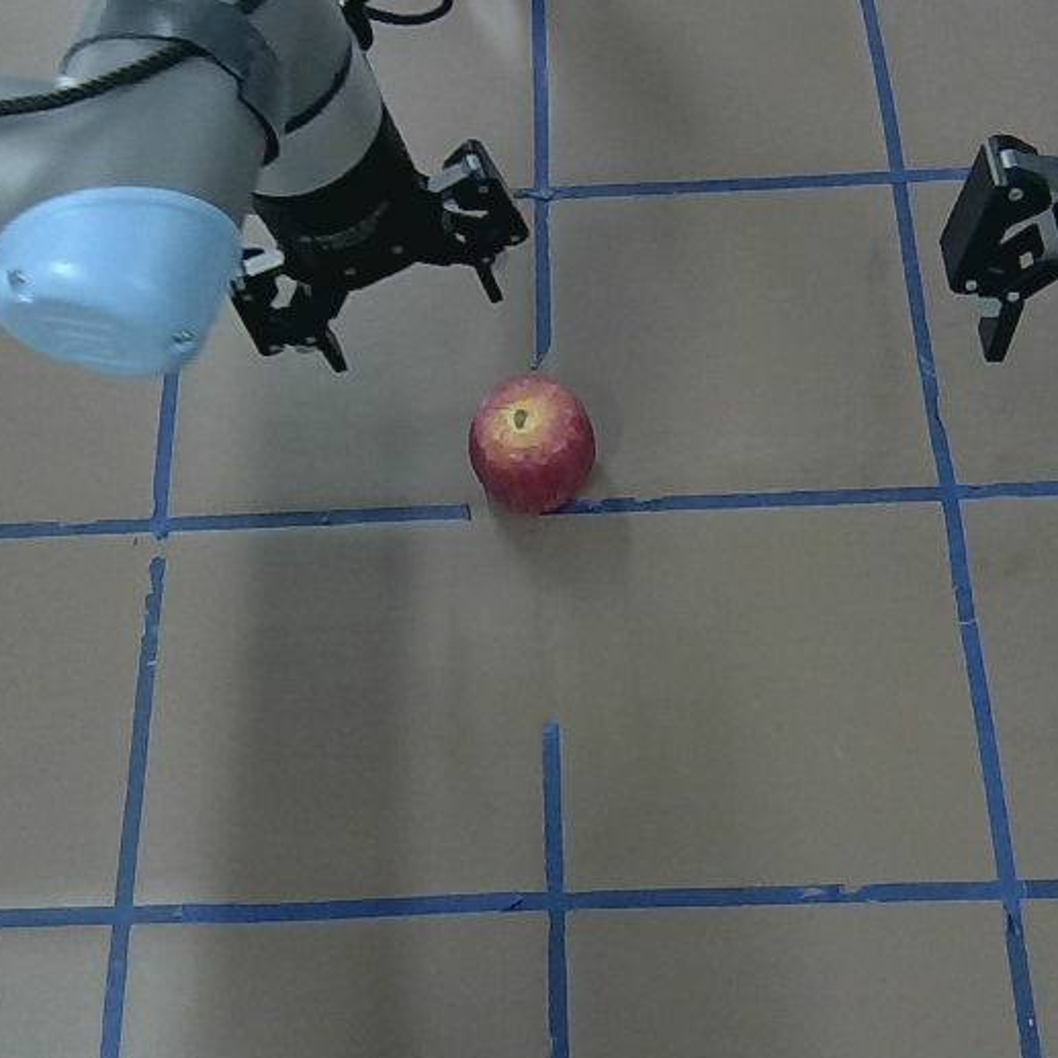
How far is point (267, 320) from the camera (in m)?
0.71
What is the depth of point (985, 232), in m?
0.54
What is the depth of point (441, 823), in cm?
80.4
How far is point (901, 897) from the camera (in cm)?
77.4
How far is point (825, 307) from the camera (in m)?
0.94
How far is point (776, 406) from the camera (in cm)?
90.4
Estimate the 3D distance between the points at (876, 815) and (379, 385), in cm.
40.7
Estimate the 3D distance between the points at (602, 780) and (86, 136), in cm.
47.3
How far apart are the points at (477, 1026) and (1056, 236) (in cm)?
49.1
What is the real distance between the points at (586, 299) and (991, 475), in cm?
28.1
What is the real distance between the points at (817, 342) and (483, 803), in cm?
36.6
